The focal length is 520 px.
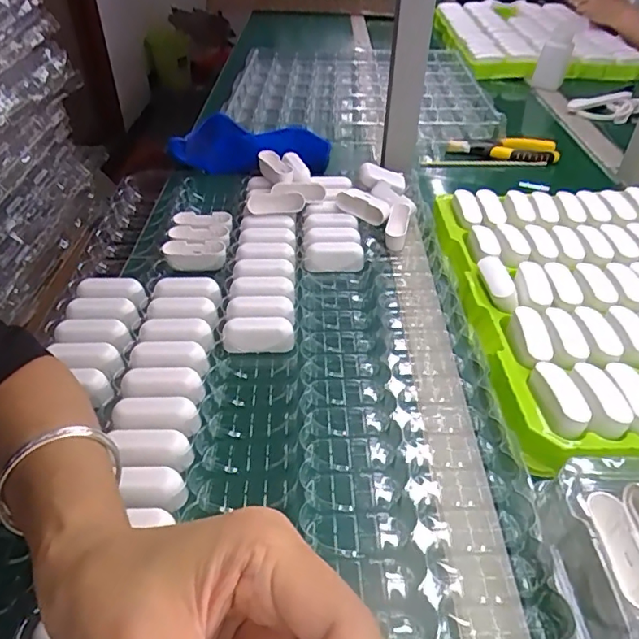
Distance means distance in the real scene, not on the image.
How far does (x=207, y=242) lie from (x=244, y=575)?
0.453m

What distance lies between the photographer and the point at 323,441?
15.90 inches

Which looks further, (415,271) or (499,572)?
(415,271)

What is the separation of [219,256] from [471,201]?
310 mm

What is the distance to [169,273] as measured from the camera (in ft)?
1.764

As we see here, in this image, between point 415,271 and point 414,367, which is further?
point 415,271

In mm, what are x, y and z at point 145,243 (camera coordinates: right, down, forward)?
(-201, -88, 606)

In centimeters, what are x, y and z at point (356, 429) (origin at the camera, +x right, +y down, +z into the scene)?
(2.9, 8.7, 41.3)

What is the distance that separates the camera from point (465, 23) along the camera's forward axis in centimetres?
153.8

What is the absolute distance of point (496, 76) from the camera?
111.2 cm

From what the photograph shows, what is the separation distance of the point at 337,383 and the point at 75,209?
0.949 meters

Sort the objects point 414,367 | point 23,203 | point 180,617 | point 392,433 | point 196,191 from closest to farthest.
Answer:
point 180,617
point 392,433
point 414,367
point 196,191
point 23,203

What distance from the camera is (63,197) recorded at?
3.748ft

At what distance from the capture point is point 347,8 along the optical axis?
1.599 metres

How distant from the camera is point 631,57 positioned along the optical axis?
42.58 inches

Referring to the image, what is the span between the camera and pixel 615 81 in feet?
3.512

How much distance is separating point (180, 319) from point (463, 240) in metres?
0.324

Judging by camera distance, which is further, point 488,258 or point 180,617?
point 488,258

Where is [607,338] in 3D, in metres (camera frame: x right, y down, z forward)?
(0.251, 0.017, 0.456)

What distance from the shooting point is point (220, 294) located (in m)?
0.516

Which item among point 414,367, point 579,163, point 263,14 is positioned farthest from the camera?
point 263,14

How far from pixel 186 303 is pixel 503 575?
34.1 centimetres

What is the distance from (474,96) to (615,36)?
64.6cm
